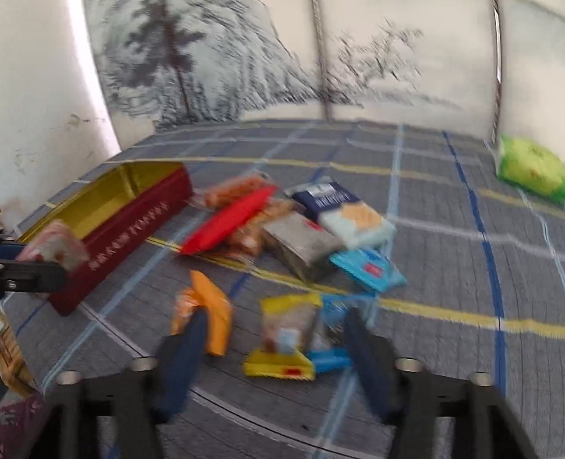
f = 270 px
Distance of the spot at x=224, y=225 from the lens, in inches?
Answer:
9.1 in
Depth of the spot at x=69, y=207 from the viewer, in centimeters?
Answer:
32.5 cm
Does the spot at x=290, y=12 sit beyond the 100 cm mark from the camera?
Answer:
nope
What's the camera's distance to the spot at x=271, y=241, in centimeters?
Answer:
22.5 cm
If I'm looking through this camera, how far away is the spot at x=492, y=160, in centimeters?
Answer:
37.3 cm
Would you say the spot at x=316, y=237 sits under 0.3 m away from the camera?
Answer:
yep
